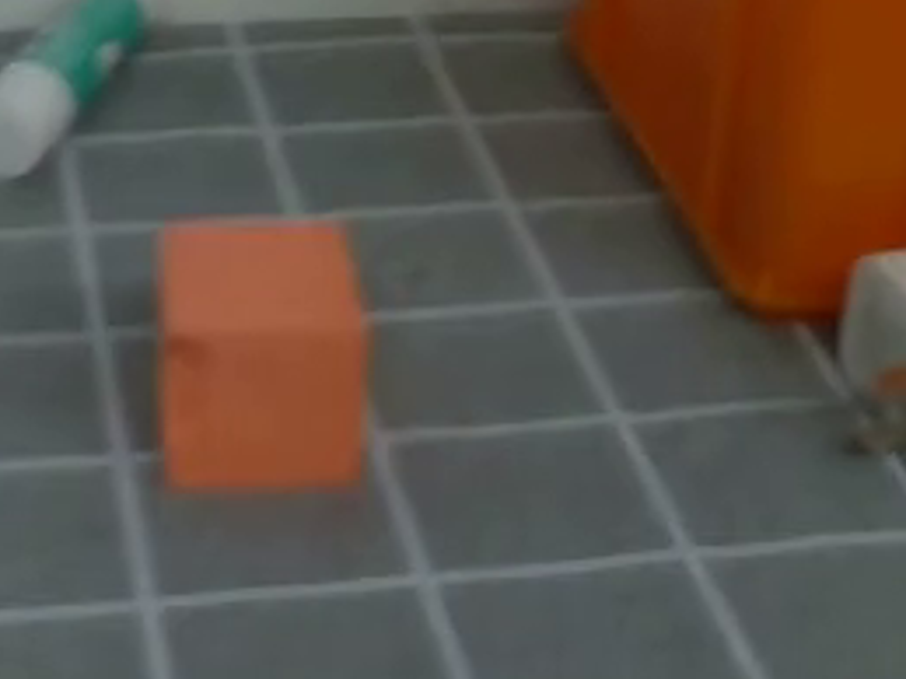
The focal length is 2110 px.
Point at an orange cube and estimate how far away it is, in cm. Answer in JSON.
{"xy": [257, 295], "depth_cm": 40.1}
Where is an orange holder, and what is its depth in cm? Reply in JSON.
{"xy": [848, 78], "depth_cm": 43.9}
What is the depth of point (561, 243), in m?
0.494
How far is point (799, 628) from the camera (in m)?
0.380
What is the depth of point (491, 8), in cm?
60.3
